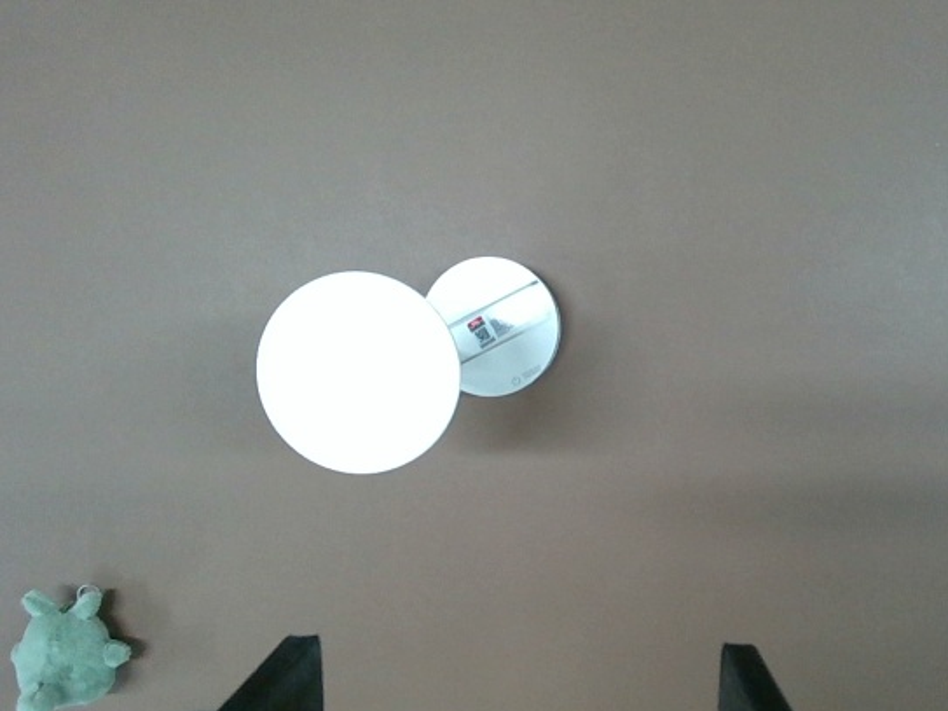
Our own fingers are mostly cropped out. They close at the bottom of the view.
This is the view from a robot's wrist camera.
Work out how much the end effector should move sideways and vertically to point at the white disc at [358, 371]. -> 0.110 metres left, then 0.074 metres up.
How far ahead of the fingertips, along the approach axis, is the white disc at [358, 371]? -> 0.237 metres.
